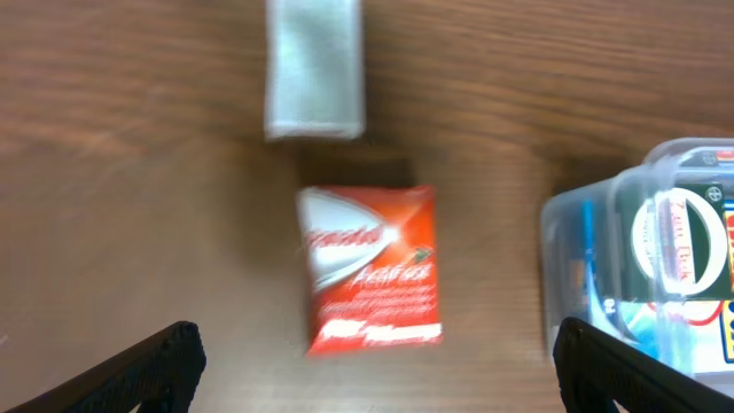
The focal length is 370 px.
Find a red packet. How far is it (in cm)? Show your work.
Pixel: (365, 224)
Edges: (365, 187), (376, 346)
Apparent span = sqrt((376 - 365)**2 + (346 - 187)**2) = 159 px
Actual span ~ 8.0 cm
Depth = focal length * actual span / apparent span = 370 * 8.0 / 159 = 18.6 cm
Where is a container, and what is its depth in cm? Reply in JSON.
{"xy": [635, 241], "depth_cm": 18.3}
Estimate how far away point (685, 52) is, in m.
0.276
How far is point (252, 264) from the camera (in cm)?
21.2
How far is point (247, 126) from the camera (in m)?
0.221
